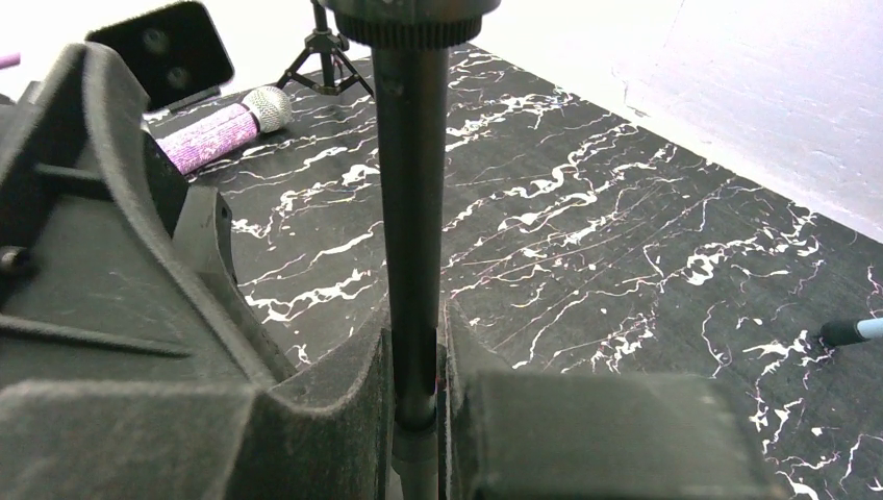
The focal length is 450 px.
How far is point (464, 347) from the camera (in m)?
0.097
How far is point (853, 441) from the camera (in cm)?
29.5
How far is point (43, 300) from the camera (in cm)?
10.3
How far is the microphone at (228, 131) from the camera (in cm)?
47.2
